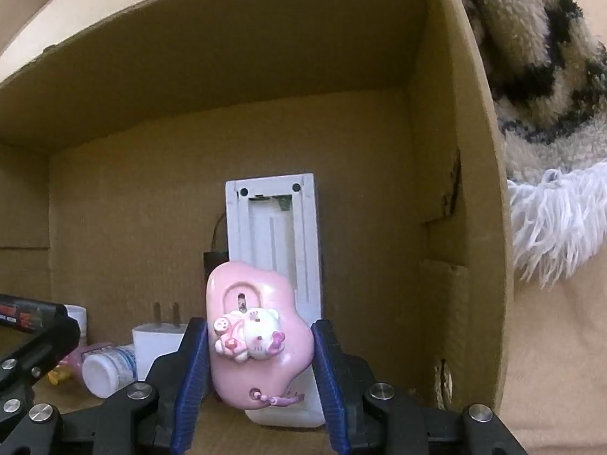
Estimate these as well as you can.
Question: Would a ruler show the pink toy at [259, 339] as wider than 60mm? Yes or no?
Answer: No

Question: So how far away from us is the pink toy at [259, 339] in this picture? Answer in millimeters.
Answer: 99mm

